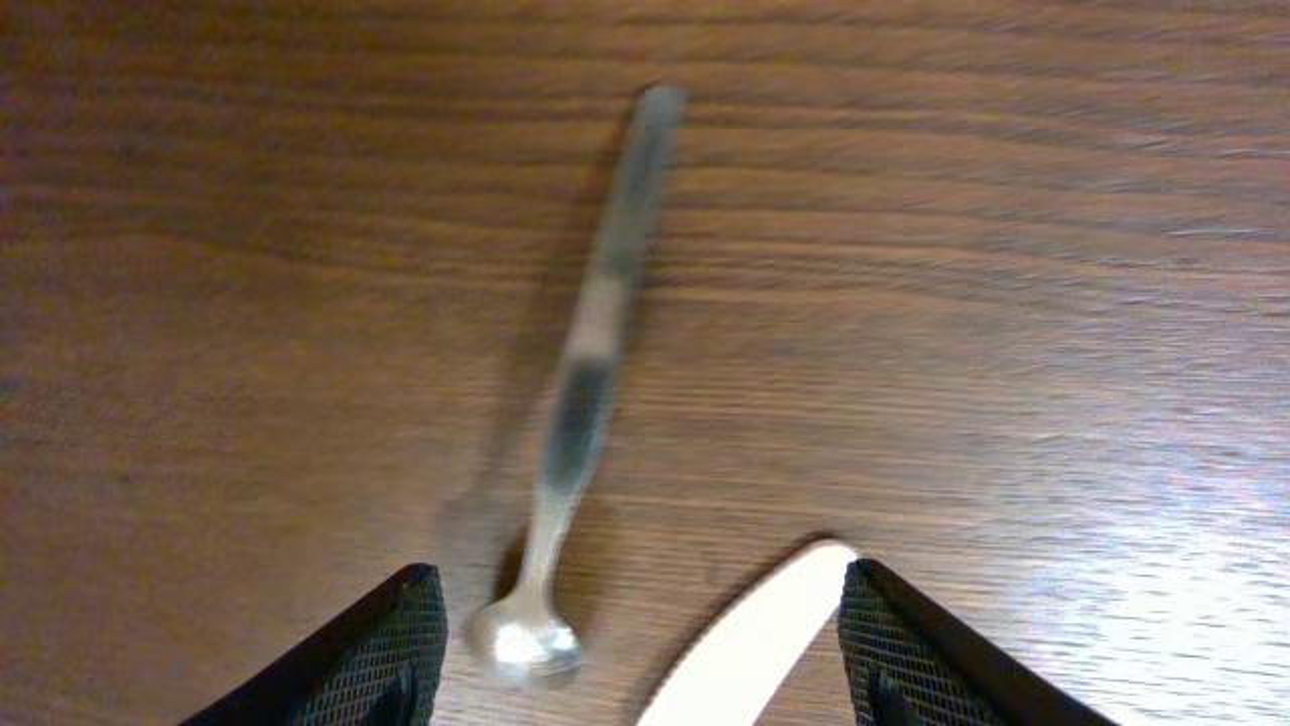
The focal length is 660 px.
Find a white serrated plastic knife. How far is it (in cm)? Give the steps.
Pixel: (718, 686)
Edge pixels: (720, 617), (790, 669)
Apparent size = √((790 − 720)² + (669 − 617)²) = 87 px
Physical size ≈ 2.1 cm
Depth = focal length × physical size ÷ apparent size = 660 × 2.1 ÷ 87 = 15.9 cm
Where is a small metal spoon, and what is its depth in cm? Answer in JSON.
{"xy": [521, 638], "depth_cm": 16.0}
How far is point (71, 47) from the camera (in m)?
0.131
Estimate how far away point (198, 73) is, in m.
0.129
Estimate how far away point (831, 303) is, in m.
0.128
